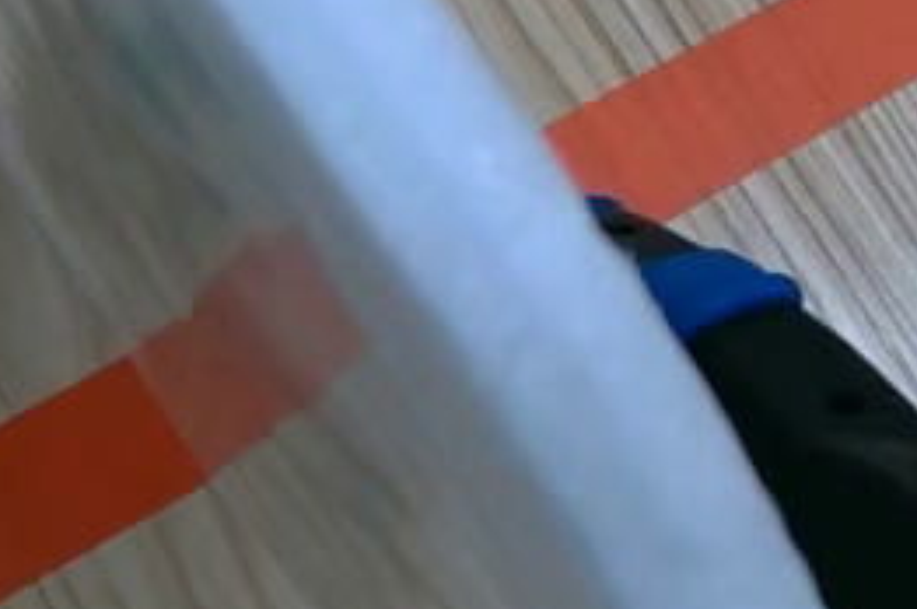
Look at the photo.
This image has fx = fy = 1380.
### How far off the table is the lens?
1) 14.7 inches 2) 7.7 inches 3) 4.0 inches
2)

